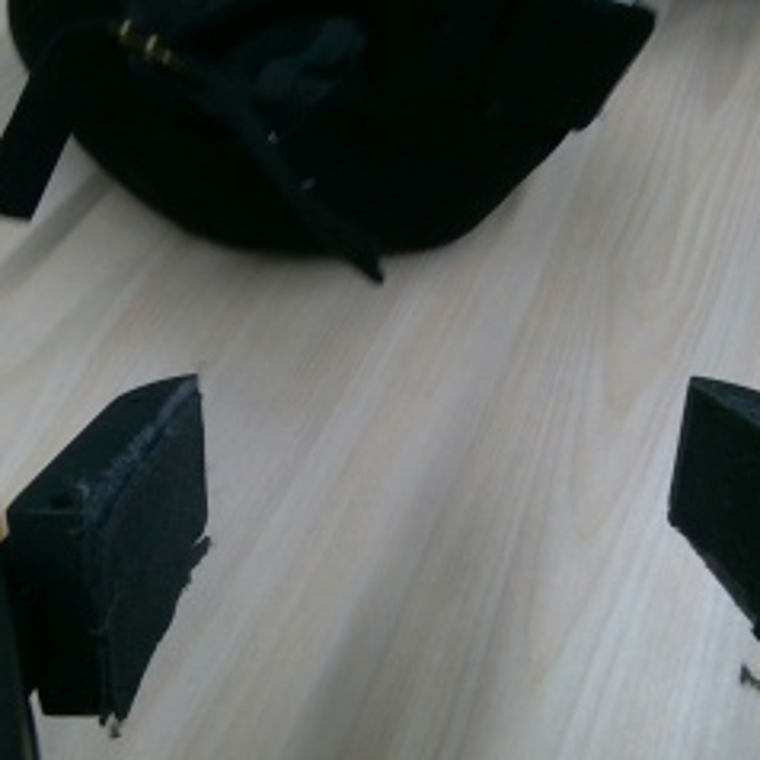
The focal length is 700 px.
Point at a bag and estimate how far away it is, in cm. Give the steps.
Location: (330, 122)
Edge pixels: (4, 137), (563, 137)
Span in the image = 563 - 4 = 559 px
Physical span: about 16.9 cm
Depth = focal length * physical span / span in the image = 700 * 16.9 / 559 = 21.2 cm
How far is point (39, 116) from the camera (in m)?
0.21
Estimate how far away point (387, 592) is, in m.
0.18
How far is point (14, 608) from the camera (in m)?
0.07
